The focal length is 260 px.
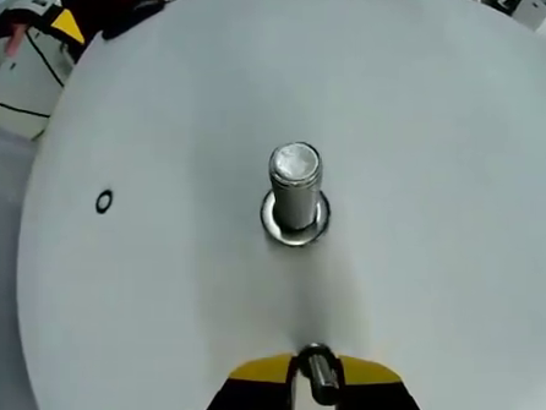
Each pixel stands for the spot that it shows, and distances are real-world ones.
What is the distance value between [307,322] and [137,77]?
0.276 metres

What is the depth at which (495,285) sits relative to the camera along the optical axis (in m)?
0.119

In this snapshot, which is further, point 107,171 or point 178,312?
point 107,171

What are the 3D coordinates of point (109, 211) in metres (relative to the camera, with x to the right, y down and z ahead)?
(-0.122, 0.000, 0.167)

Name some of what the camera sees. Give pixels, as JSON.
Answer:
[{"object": "small metal bolt", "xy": [318, 369]}]

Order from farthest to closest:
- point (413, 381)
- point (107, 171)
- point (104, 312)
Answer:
point (107, 171) > point (104, 312) > point (413, 381)

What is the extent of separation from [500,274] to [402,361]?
9.3cm

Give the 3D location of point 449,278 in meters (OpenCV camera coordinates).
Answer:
(0.106, 0.041, 0.125)

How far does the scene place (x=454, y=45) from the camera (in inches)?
8.54

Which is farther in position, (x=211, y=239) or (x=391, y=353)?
(x=211, y=239)

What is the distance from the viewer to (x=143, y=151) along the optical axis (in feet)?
0.598

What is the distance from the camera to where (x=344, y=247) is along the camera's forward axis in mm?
140

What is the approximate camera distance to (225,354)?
0.407 feet

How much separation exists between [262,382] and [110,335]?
0.408 feet

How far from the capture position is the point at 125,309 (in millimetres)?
139

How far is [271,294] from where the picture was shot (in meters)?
0.134

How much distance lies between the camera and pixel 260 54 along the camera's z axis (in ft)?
0.695

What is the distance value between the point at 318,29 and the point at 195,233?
0.231 meters
